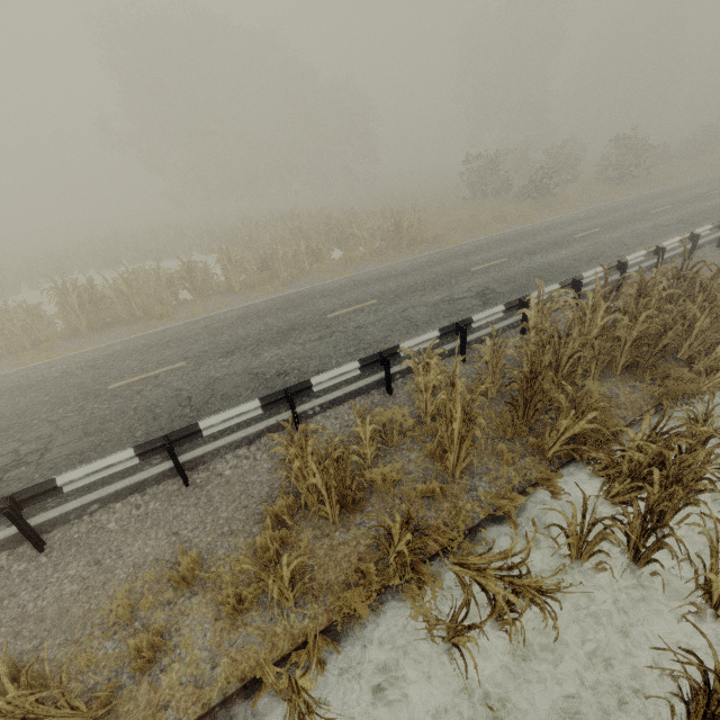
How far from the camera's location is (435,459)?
580cm

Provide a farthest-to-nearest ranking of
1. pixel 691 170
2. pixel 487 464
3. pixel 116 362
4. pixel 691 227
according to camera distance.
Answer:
pixel 691 170 > pixel 691 227 > pixel 116 362 > pixel 487 464

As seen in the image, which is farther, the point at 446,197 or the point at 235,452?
the point at 446,197

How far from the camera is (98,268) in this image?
2361 centimetres

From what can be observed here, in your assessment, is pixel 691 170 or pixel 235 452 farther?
pixel 691 170

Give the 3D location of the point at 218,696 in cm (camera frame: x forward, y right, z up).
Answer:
(366, -144, -343)

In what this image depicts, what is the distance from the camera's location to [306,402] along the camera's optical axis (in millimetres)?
7340

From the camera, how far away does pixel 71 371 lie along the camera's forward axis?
9695 mm

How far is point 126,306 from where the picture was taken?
44.0 feet

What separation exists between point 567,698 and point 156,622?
4.59m

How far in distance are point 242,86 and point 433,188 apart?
2197 cm

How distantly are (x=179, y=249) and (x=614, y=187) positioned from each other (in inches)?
1262

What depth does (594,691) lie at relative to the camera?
3816 millimetres

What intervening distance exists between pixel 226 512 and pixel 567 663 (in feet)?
15.3

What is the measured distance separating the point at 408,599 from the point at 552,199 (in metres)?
26.8

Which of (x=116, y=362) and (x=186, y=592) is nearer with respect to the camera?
(x=186, y=592)

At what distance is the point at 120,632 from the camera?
4125 millimetres

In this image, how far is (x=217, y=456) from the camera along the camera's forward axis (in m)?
6.40

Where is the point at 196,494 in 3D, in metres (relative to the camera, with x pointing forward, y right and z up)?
(5.78, -2.63, -2.16)

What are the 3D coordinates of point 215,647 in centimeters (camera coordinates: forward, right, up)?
(391, -157, -313)

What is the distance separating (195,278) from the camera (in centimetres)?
1485

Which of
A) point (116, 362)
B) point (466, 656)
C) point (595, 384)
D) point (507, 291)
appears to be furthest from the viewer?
point (507, 291)
